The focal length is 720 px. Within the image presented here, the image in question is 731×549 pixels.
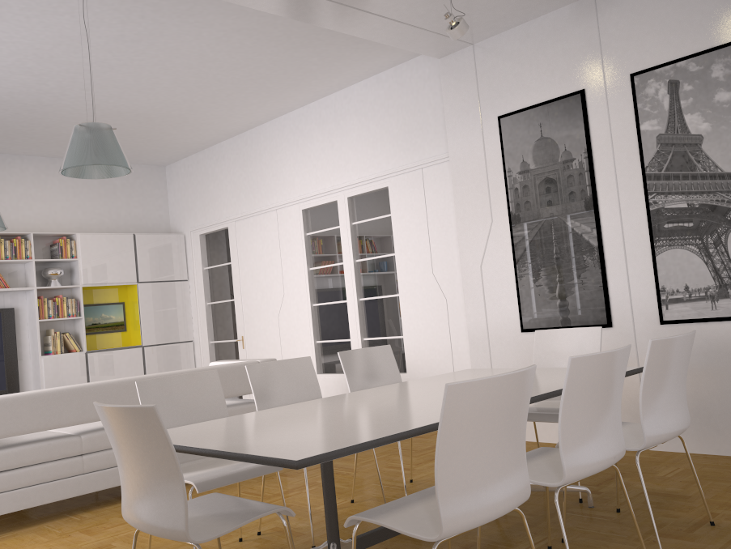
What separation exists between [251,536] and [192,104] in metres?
4.96

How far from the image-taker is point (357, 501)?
446cm

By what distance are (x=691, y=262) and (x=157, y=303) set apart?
681 centimetres

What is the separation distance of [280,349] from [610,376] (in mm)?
5955

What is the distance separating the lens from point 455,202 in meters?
6.26

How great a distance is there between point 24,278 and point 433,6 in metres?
6.08

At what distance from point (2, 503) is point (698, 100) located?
5160mm

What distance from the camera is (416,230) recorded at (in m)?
6.81

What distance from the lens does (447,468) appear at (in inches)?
86.0

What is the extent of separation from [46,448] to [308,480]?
1.78 metres

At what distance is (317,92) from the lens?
752 cm

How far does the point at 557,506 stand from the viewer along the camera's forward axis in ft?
8.72

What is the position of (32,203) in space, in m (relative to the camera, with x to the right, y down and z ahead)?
(-4.13, -0.88, 8.89)

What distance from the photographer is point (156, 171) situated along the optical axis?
33.2ft

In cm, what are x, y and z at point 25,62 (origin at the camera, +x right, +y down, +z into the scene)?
(-283, -176, 596)

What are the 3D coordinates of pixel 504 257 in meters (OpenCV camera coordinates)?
(1.15, -0.14, 5.91)

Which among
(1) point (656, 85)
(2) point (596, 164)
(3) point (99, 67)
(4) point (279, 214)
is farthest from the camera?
(4) point (279, 214)

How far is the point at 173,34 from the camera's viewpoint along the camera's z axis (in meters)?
5.69

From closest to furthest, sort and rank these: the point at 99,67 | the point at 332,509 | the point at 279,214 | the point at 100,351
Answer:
1. the point at 332,509
2. the point at 99,67
3. the point at 279,214
4. the point at 100,351

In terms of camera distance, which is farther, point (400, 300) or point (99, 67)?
point (400, 300)

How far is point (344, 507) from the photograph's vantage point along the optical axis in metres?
4.35

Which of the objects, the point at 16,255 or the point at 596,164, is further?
the point at 16,255

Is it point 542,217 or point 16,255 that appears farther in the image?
point 16,255
